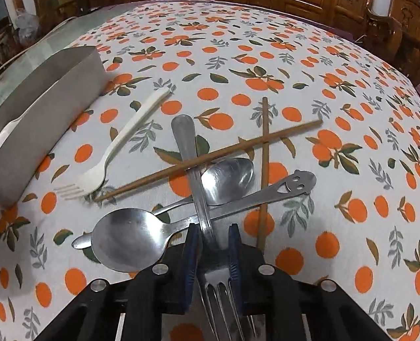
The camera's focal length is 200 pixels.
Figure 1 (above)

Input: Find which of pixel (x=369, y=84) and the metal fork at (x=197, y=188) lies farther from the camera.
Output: Pixel (x=369, y=84).
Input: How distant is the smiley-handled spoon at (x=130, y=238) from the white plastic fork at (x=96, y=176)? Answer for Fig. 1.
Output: 6.9 cm.
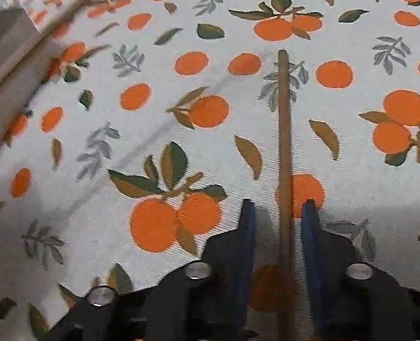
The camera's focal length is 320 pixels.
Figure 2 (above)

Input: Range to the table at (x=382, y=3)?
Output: 17.9 cm.
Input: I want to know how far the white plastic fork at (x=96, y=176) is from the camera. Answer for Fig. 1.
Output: 15.1 cm.
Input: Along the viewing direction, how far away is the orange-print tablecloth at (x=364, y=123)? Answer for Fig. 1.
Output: 18.6 cm.
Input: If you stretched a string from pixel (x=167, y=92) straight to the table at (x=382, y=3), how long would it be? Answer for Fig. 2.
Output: 16.5 cm.
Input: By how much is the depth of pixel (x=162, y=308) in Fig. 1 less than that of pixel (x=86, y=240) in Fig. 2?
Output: 9.1 cm.
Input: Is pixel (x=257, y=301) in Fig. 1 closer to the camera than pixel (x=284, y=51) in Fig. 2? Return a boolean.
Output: True
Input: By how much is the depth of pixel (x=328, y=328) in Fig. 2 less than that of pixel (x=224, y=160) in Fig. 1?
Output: 8.3 cm.
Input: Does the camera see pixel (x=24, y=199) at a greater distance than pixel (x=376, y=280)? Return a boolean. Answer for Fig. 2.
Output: True
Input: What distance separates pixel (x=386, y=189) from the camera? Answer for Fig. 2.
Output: 12.3 cm.
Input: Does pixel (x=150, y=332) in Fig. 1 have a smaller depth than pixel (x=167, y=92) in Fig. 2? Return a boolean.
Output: True
